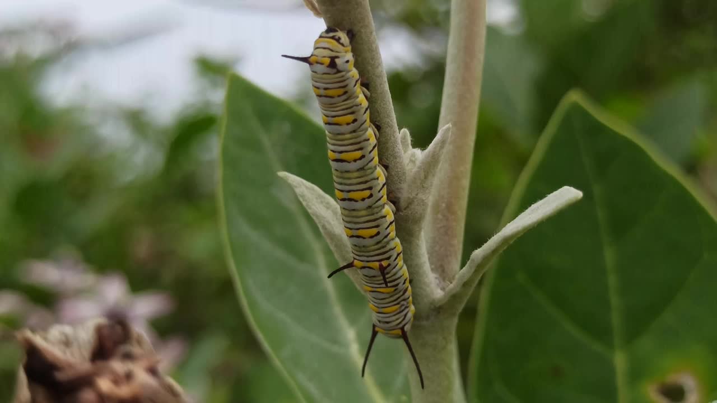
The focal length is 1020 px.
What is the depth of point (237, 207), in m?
0.149
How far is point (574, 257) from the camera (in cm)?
13.6
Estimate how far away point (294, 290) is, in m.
0.148
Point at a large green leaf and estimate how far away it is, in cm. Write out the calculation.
Location: (294, 256)
Edge pixels: (231, 78), (345, 399)
Apparent size = sqrt((345 - 231)**2 + (399 - 78)**2) = 341 px
Actual size ~ 5.0 cm
Distance from the camera = focal length * actual size / apparent size = 1020 * 5.0 / 341 = 15.0 cm
